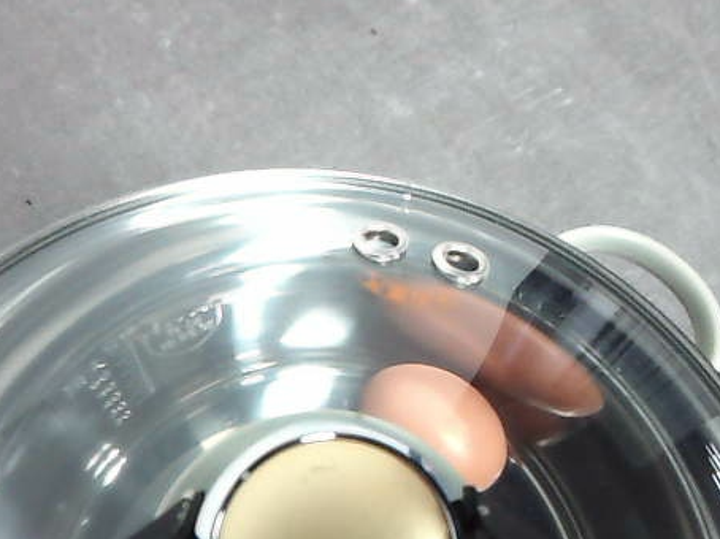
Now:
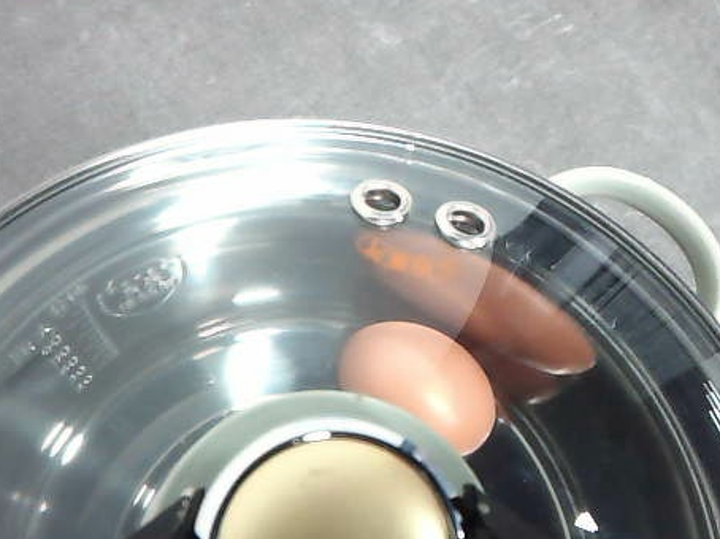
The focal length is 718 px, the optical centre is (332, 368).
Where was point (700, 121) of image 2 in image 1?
[693, 187]
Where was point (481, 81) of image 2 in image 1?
[488, 149]
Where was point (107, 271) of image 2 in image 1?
[152, 313]
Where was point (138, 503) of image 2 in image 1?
hidden
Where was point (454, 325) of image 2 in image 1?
[468, 369]
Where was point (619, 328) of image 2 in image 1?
[623, 373]
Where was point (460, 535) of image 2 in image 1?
moved
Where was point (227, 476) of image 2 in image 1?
moved
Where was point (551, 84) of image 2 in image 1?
[553, 152]
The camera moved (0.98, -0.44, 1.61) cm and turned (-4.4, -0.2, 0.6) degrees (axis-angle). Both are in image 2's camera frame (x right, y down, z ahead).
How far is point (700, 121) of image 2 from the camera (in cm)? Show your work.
Match in image 1: (693, 187)
Lens distortion: small
Without the rotation = (693, 187) rotated by (4.4, 0.2, -0.6) degrees = (702, 123)
Parallax in x = 702 - 700 = 2 px, too small to triangulate
Depth ≈ 38.6 cm
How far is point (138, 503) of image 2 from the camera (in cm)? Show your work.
Match in image 1: hidden, so can't triangulate
Depth ≈ 21.1 cm
